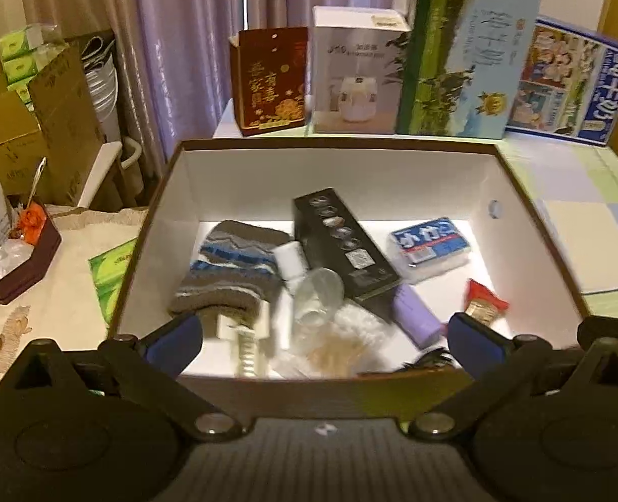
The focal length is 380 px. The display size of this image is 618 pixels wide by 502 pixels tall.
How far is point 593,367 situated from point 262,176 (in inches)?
14.16

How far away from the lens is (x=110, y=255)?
63.4 centimetres

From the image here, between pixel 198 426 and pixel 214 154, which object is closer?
pixel 198 426

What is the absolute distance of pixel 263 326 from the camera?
0.988 feet

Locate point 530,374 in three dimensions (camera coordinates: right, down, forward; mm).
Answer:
(51, 30, 73)

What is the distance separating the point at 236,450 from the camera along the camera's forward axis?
55 millimetres

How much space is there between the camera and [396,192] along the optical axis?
1.347 feet

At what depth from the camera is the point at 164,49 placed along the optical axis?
4.158ft

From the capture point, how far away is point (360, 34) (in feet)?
1.472

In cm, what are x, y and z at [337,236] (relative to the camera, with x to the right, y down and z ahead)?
(2.5, -1.2, 32.2)

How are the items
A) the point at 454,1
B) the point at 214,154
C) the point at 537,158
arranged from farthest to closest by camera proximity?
the point at 537,158 → the point at 454,1 → the point at 214,154

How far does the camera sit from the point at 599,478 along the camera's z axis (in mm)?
37

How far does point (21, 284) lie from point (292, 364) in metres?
0.737

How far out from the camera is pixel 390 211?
17.05 inches

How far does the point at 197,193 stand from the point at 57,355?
0.344 m

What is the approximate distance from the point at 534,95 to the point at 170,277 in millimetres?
650

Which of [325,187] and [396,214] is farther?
[396,214]

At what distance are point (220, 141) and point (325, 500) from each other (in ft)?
1.176

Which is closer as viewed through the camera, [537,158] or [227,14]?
[537,158]

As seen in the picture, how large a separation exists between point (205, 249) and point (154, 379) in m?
0.316

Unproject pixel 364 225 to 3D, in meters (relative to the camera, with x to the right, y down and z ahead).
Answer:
(0.066, -0.030, 0.441)

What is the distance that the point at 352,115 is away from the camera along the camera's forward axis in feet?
1.809

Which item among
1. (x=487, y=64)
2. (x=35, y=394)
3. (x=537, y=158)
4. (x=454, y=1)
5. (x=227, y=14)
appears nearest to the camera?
(x=35, y=394)
